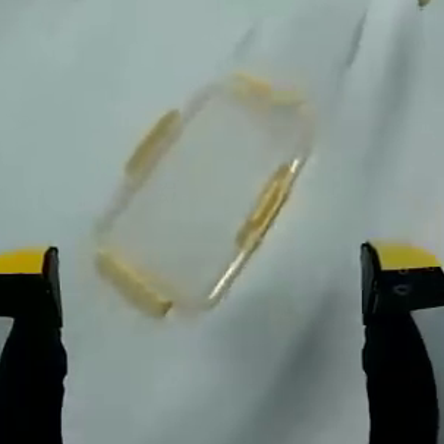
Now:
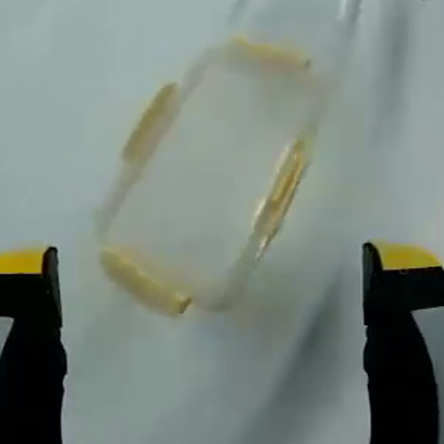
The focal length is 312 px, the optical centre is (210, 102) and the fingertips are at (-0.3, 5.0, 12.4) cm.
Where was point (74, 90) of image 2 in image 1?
[87, 105]
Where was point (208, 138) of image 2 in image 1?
[203, 160]
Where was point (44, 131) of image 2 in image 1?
[56, 140]
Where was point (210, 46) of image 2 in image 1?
[214, 78]
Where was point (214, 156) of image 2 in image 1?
[207, 176]
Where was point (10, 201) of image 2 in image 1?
[18, 202]
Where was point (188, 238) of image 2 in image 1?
[177, 248]
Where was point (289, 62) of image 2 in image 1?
[285, 99]
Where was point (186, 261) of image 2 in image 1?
[173, 268]
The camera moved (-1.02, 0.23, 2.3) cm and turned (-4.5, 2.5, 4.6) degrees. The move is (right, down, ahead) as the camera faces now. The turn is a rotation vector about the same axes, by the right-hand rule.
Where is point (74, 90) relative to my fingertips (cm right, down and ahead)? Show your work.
Same point in image 1: (87, 105)
Lens distortion: too large to triangulate
Depth by eye ≈ 26.8 cm
Right of the camera ≈ -12.6 cm
Down from the camera ≈ -1.1 cm
Offset = (right, down, depth) - fingertips = (-12.6, -1.1, 26.8) - (-0.3, 5.0, 12.4) = (-12.3, -6.1, 14.4) cm
Is that point where the fingertips would close? no
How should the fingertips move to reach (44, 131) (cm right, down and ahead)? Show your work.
Same point in image 1: (56, 140)
Lens distortion: too large to triangulate
Depth by eye ≈ 25.0 cm
Right of the camera ≈ -14.8 cm
Down from the camera ≈ 2.6 cm
Offset = (right, down, depth) - fingertips = (-14.8, 2.6, 25.0) - (-0.3, 5.0, 12.4) = (-14.5, -2.4, 12.6) cm
Is that point where the fingertips would close? no
